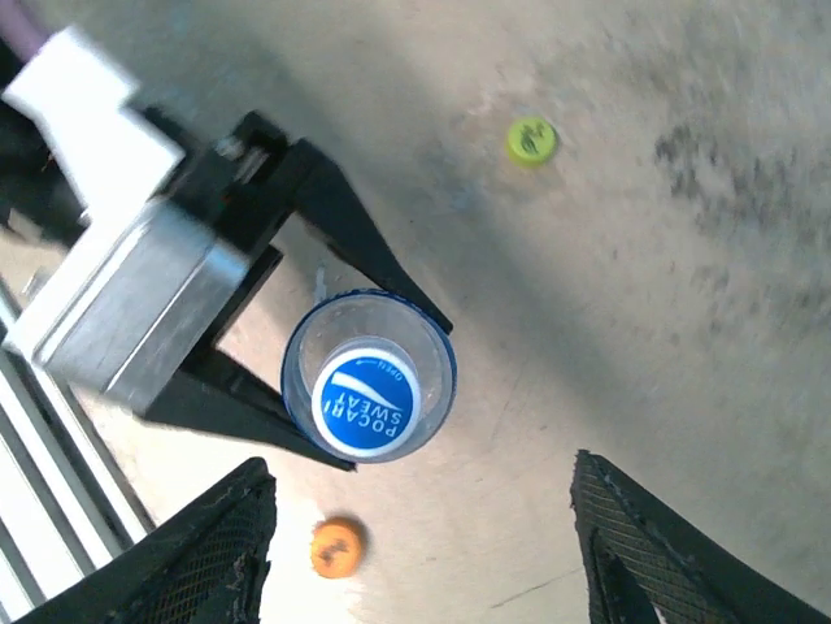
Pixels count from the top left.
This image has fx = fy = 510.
Sweeping the gripper from the image's left edge toward its right edge, which object does it meet first, the lime cap near [531, 138] or the blue cap near [365, 402]?
A. the blue cap
B. the lime cap
Answer: A
Suppose a radar at the camera lens pinged once. Would the echo off the orange cap near [335, 547] arrive after the echo off the blue cap near [365, 402]?
A. yes
B. no
Answer: A
Pushing the lime cap near [531, 138] over toward the blue cap near [365, 402]: left or right, camera view?
A. left
B. right
Answer: A
For an observer way out past the blue cap near [365, 402] and the orange cap near [335, 547], facing the camera, which would be the background object, the blue cap near [365, 402] or the orange cap near [335, 547]?
A. the blue cap
B. the orange cap
Answer: A
Treated as a south-up map, would the orange cap near [335, 547] lie to the north of the blue cap near [365, 402]?
A. no
B. yes
Answer: B
